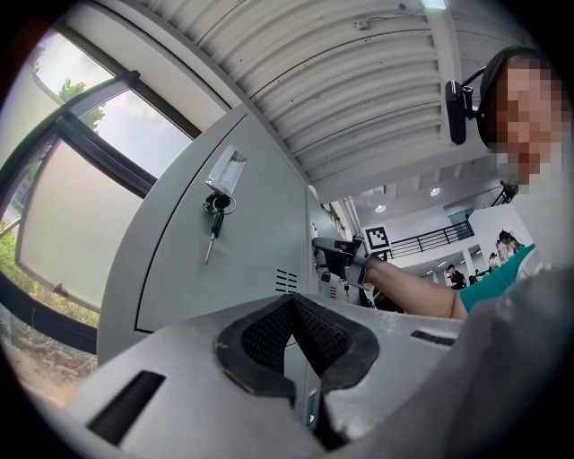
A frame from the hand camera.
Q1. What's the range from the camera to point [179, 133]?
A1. approx. 30.4 inches

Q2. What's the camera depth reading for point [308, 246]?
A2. approx. 14.4 inches

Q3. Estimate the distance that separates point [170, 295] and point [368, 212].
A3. approx. 275.0 inches

